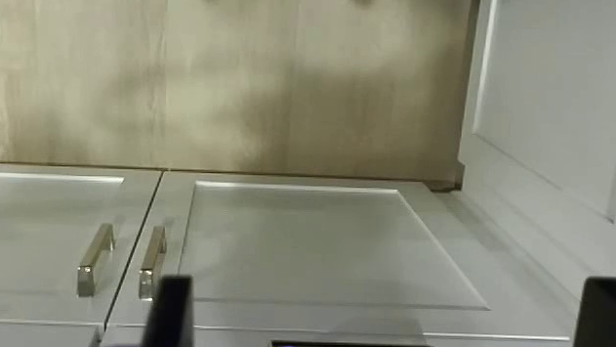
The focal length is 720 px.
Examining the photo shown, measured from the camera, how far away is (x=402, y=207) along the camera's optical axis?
1112mm

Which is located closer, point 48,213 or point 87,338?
point 87,338

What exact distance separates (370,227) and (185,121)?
42.6cm

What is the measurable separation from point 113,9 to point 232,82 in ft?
0.76

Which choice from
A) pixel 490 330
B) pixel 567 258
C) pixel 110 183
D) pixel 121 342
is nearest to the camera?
pixel 121 342

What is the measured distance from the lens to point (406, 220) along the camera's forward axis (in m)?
1.05

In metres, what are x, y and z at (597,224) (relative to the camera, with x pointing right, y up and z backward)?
(0.302, -0.055, -0.777)

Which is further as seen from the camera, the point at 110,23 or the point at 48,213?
the point at 110,23

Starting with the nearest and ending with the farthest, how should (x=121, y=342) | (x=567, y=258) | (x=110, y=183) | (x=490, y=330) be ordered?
(x=121, y=342)
(x=490, y=330)
(x=567, y=258)
(x=110, y=183)

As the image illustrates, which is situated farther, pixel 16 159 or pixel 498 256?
pixel 16 159

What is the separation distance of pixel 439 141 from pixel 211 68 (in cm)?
42.0

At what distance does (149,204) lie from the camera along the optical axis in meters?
1.03

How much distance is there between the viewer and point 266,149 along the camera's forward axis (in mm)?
1280

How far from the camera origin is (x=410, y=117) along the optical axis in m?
1.28

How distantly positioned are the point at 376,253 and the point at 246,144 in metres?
0.45

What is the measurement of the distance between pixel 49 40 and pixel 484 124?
729 mm

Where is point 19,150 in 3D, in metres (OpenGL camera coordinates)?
(-0.513, 0.042, -1.240)

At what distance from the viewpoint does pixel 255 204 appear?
3.522ft

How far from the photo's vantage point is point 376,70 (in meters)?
1.26

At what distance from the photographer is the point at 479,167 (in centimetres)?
116.8

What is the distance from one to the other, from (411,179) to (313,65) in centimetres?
26.9

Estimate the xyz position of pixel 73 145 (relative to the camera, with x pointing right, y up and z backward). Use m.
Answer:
(-0.416, 0.051, -1.249)

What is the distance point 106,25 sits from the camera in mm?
1205
